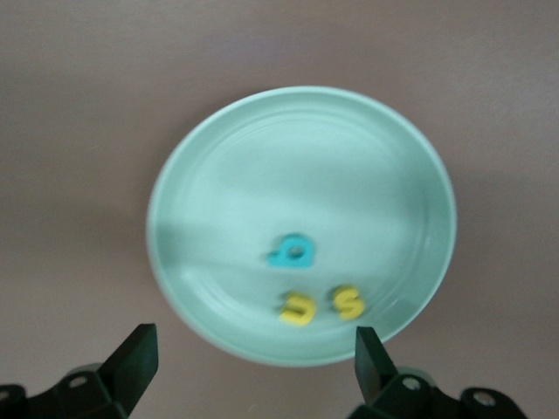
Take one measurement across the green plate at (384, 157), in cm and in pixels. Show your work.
Actual size ≈ 19.9 cm
Edges: (162, 290), (440, 161)
Apparent size = √((440 - 162)² + (290 - 161)²) = 306 px
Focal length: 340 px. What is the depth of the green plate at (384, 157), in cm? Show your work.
Distance = focal length · actual size / apparent size = 340 · 19.9 / 306 = 22.1 cm
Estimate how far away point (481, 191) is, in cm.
23.8
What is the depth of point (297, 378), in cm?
29.6
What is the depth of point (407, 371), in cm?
29.3
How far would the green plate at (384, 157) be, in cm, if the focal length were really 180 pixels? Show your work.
Distance = focal length · actual size / apparent size = 180 · 19.9 / 306 = 11.7 cm
